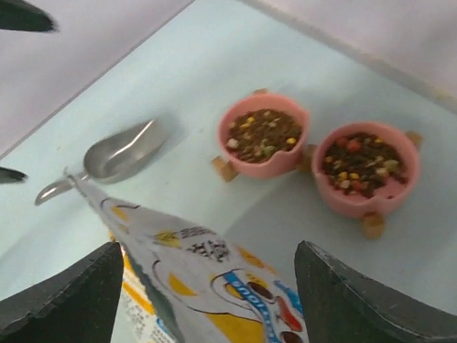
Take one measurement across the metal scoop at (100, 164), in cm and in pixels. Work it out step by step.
Actual size ~ 23.9 cm
Edge pixels: (40, 192), (167, 135)
Size in the image = sqrt((167 - 40)**2 + (192 - 135)**2) = 139 px
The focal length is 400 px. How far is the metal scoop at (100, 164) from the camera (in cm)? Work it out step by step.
Depth = focal length * actual size / size in the image = 400 * 23.9 / 139 = 68.8 cm
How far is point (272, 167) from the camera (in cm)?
54.0
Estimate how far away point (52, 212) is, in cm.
65.5
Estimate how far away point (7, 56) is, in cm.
69.9
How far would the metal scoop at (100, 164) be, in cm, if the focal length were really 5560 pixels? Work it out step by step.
Depth = focal length * actual size / size in the image = 5560 * 23.9 / 139 = 956.0 cm
